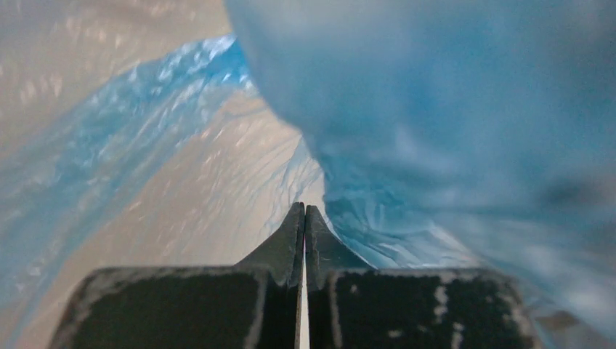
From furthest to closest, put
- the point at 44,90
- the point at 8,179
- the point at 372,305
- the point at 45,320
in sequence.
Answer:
the point at 44,90
the point at 8,179
the point at 45,320
the point at 372,305

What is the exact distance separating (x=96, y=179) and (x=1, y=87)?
0.131 meters

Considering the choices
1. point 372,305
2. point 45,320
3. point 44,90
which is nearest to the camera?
point 372,305

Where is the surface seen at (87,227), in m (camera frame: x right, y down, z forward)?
(-0.163, 0.038, 0.227)

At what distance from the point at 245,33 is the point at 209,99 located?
67mm

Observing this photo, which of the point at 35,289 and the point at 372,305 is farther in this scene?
the point at 35,289

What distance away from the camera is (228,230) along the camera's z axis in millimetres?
225

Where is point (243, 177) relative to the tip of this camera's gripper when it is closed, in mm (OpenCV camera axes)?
(-49, -17, 90)

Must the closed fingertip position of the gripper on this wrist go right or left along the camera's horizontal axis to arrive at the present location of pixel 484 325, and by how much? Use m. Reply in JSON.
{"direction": "right", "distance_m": 0.019}

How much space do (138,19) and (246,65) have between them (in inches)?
4.56

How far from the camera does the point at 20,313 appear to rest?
208 millimetres

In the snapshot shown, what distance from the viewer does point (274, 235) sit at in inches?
4.04

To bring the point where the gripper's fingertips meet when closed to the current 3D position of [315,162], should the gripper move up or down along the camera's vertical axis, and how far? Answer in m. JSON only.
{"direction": "up", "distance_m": 0.028}

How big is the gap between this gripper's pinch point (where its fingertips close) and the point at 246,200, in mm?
95

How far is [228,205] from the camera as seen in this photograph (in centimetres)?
23.1

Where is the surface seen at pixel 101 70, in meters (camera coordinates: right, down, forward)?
(-0.183, -0.093, 0.271)

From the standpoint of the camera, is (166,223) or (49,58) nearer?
(166,223)

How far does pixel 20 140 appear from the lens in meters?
0.250

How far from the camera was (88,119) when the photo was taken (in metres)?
0.255

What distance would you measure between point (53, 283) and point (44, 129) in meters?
0.125

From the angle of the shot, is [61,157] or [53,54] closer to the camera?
[61,157]

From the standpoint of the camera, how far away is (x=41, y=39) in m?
0.281

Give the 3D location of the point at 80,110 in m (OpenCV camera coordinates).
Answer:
(-0.191, -0.055, 0.259)

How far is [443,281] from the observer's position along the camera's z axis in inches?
1.30

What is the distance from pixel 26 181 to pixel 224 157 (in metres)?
0.153

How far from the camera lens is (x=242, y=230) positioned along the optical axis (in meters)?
0.225

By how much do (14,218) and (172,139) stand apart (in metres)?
0.126
